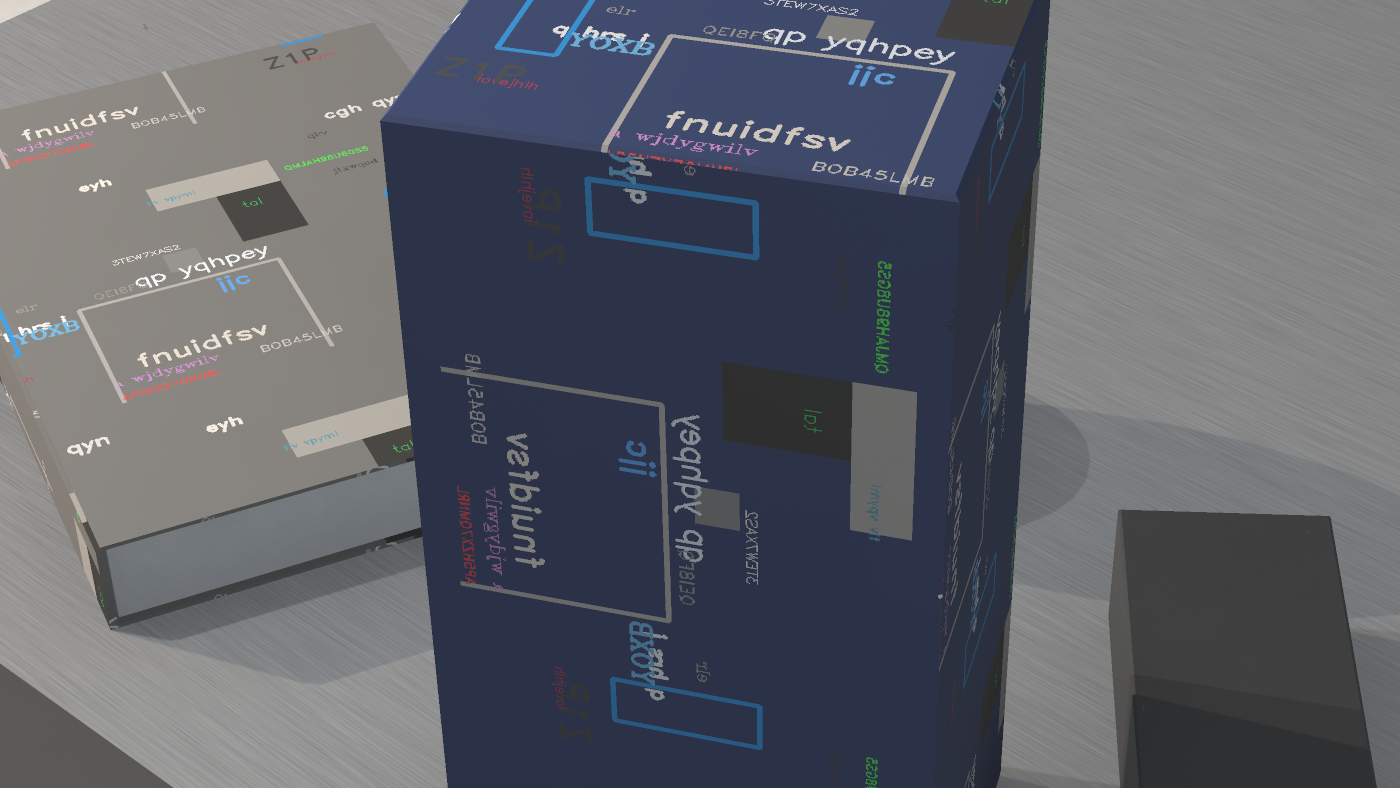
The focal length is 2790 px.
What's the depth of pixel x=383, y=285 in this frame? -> 645 millimetres
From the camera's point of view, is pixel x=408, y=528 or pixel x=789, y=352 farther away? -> pixel x=408, y=528
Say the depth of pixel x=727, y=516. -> 433 millimetres
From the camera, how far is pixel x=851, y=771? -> 458 millimetres
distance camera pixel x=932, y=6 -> 430 millimetres
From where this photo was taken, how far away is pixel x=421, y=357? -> 432 millimetres
